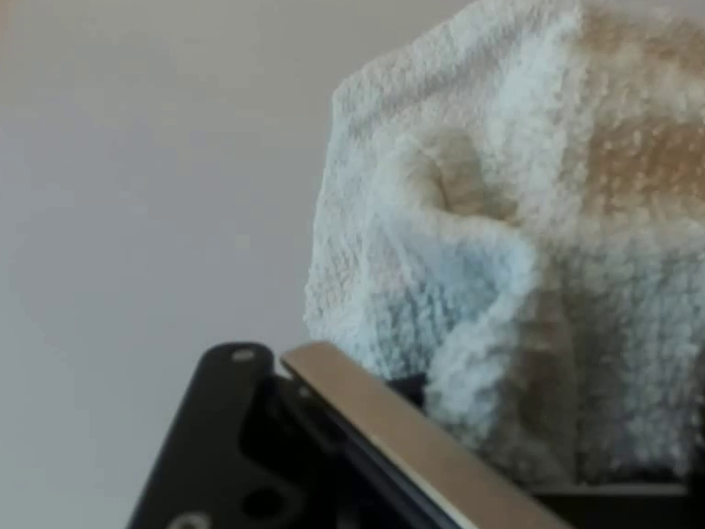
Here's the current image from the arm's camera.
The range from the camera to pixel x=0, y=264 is 0.324m.
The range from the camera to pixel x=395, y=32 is 0.231m.
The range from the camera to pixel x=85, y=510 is 0.370m.
